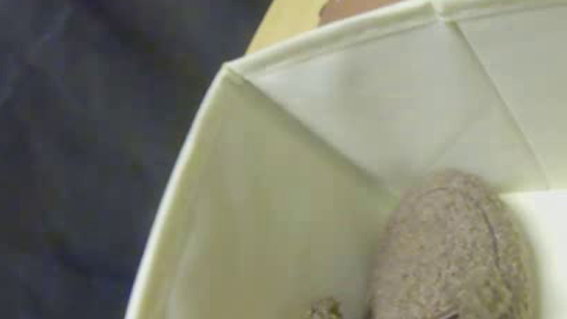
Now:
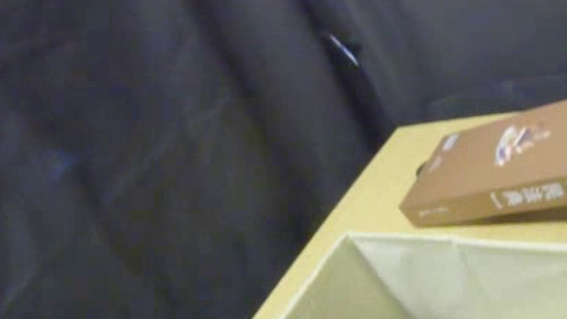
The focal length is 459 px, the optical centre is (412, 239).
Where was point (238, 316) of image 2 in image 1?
hidden
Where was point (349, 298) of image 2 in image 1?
[264, 174]
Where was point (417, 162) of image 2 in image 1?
[319, 4]
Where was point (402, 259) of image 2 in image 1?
[338, 78]
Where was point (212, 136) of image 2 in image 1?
[63, 57]
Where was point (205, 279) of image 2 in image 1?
[106, 225]
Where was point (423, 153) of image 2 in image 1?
out of view
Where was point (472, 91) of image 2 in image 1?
out of view
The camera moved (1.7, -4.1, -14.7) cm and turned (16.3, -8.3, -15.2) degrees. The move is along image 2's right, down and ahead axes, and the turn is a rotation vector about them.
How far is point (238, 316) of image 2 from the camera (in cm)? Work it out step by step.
Same point in image 1: hidden, so can't triangulate
Depth: about 77.7 cm
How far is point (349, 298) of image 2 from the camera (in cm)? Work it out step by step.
Same point in image 1: (264, 174)
Lens distortion: too large to triangulate
Depth: about 34.3 cm
